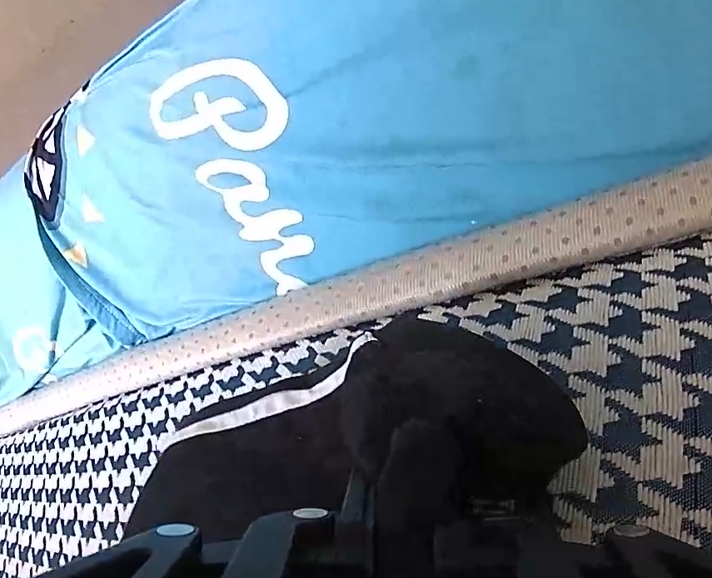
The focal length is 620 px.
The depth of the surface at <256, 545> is 8.0 centimetres.
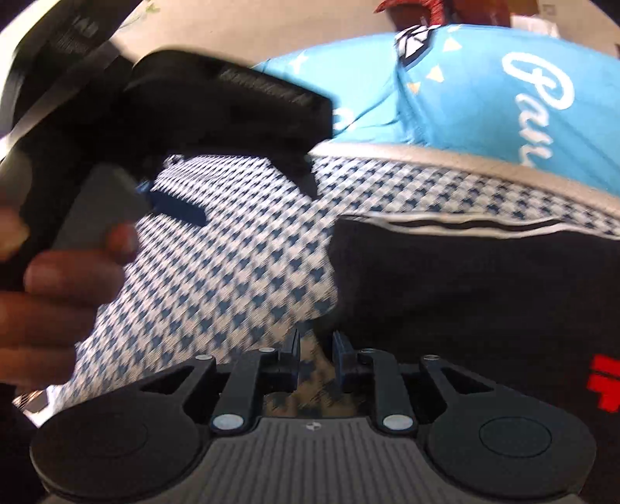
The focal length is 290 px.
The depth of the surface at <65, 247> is 8.5 centimetres.
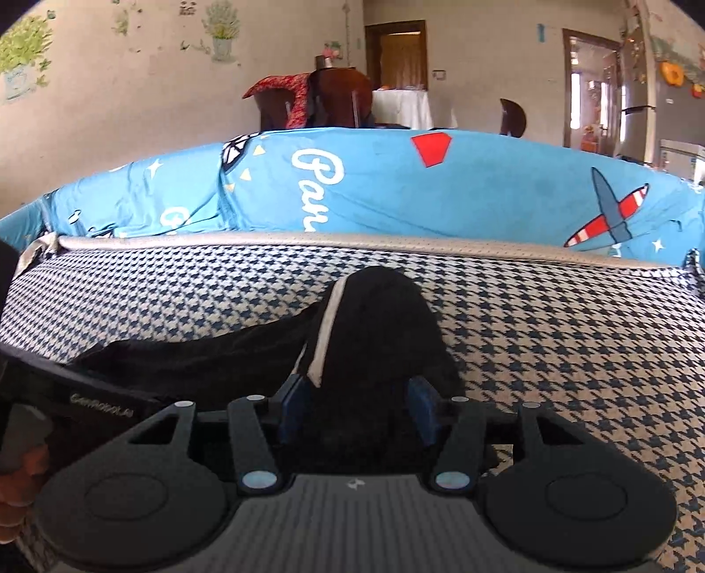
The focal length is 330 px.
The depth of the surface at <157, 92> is 117.1 centimetres.
